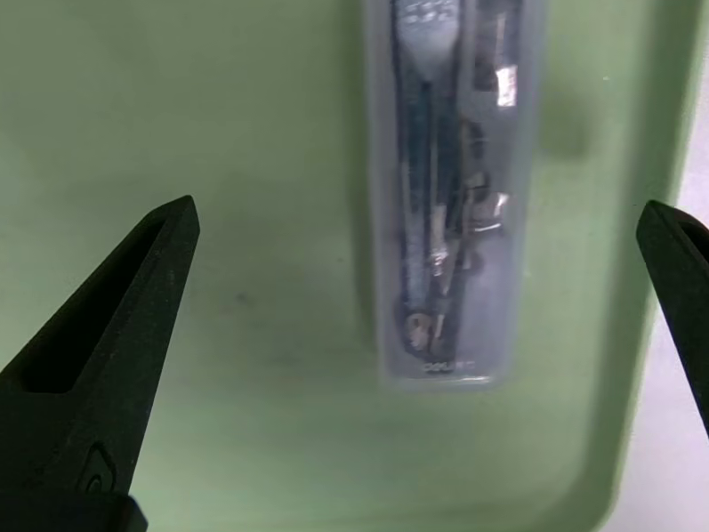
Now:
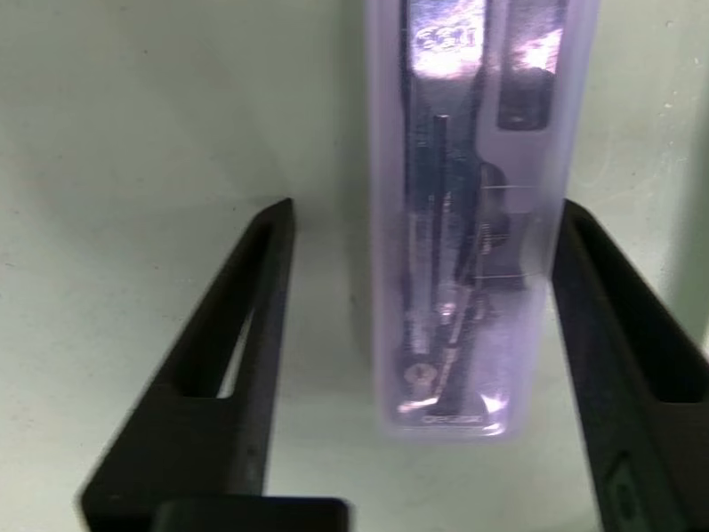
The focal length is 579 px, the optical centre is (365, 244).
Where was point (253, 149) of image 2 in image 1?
[257, 118]
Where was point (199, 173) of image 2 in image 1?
[209, 140]
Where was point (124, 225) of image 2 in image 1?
[139, 189]
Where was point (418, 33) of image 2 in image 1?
[405, 8]
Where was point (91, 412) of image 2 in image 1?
hidden
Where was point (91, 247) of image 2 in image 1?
[107, 211]
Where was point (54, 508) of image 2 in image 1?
hidden
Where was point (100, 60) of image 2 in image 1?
[127, 37]
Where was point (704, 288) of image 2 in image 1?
hidden
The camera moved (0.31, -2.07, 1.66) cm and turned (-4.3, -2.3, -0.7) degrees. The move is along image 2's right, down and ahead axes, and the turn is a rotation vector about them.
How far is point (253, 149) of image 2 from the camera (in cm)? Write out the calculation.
Same point in image 1: (257, 118)
Lens distortion: small
Without the rotation = (257, 118) rotated by (4.3, 2.3, 0.7) degrees = (281, 71)
Shift in y = 71 - 149 = -78 px
Pixels from centre = 71 - 244 = -173 px
Depth = (focal length * move down - pixels from centre * move ahead) / shift = (579 * (-2.07) - (-173) * 1.66) / (-78) = (-1198.53 - (-287.18)) / (-78) = -911.35 / (-78) = 11.7 cm
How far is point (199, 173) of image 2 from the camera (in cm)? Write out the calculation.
Same point in image 1: (209, 140)
Lens distortion: small
Without the rotation = (209, 140) rotated by (4.3, 2.3, 0.7) degrees = (233, 94)
Shift in y = 94 - 173 = -79 px
Pixels from centre = 94 - 244 = -150 px
Depth = (focal length * move down - pixels from centre * move ahead) / shift = (579 * (-2.07) - (-150) * 1.66) / (-79) = (-1198.53 - (-249)) / (-79) = -949.53 / (-79) = 12.0 cm
